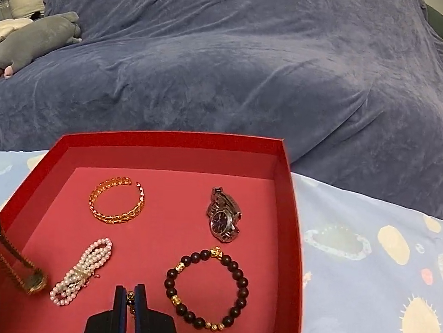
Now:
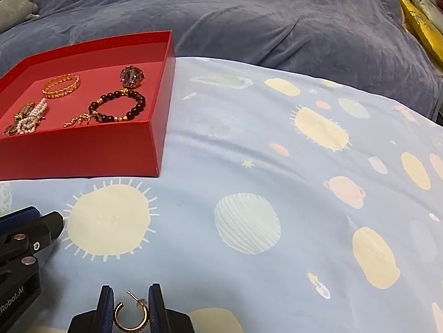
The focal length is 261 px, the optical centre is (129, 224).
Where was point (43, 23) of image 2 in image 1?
[86, 53]
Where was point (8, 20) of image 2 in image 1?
[47, 43]
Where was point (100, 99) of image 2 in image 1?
[181, 265]
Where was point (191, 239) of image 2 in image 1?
out of view
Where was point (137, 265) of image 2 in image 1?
out of view
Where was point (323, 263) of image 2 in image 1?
out of view
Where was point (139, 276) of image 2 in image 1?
out of view
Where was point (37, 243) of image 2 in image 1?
out of view
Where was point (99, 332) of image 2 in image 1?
on the gripper
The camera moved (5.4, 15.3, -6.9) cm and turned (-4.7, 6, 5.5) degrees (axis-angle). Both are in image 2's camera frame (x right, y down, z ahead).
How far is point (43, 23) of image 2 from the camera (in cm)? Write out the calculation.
In image 1: (86, 53)
Lens distortion: too large to triangulate
Depth ~ 75.4 cm
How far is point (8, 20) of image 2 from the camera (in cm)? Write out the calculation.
In image 1: (47, 43)
Lens distortion: too large to triangulate
Depth ~ 83.7 cm
